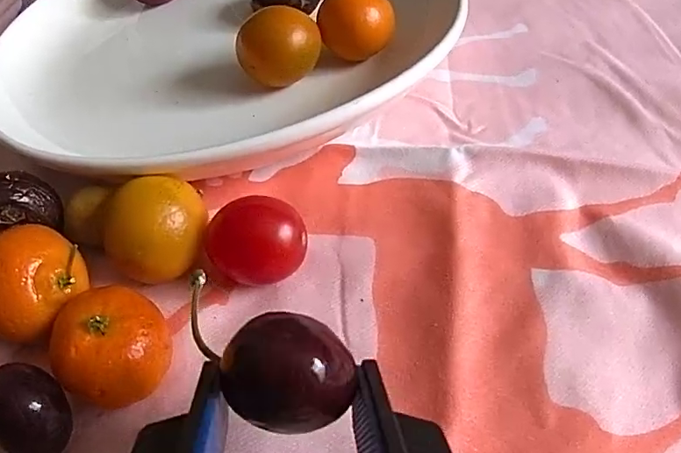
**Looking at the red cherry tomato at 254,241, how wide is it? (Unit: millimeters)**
33

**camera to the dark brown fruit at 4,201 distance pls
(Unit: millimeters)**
178

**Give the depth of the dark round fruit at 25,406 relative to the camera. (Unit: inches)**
5.3

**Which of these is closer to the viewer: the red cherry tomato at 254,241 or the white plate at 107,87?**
red cherry tomato

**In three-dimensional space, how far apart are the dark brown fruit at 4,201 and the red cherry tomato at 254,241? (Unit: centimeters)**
9.5

